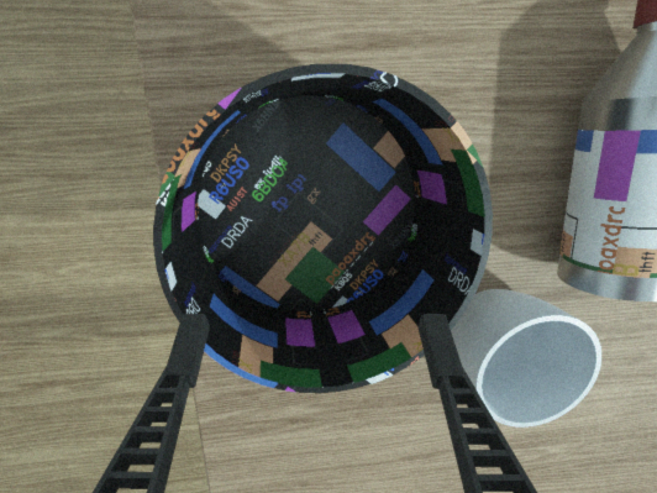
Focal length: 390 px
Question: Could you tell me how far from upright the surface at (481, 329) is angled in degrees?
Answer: 3

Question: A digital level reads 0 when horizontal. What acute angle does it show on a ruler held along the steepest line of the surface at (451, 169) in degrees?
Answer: 88

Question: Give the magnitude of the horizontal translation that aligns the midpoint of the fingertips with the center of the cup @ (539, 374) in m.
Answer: 0.169

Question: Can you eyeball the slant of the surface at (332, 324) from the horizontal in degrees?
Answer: 87

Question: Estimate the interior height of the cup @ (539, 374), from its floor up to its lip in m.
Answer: 0.052

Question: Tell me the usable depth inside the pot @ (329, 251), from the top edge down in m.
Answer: 0.079

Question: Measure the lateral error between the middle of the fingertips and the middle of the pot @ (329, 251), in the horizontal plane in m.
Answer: 0.019

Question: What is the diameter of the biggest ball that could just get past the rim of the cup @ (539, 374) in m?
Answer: 0.075

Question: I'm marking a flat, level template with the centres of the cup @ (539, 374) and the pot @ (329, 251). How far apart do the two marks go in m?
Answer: 0.166

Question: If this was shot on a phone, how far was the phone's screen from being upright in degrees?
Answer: 70

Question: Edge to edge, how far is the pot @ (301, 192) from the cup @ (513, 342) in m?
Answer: 0.051

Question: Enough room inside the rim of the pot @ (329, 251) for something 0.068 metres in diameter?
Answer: yes

